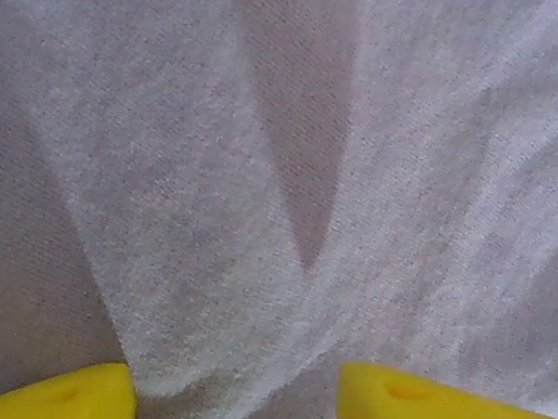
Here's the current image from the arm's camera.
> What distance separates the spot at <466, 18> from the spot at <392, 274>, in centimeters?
approx. 5 centimeters
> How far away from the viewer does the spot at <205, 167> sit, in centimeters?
approx. 9 centimeters
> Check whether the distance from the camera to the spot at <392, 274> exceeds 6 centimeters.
yes
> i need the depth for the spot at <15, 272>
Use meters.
approx. 0.08 meters
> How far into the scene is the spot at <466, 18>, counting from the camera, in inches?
approx. 4 inches
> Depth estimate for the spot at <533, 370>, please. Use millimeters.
approx. 133 millimeters
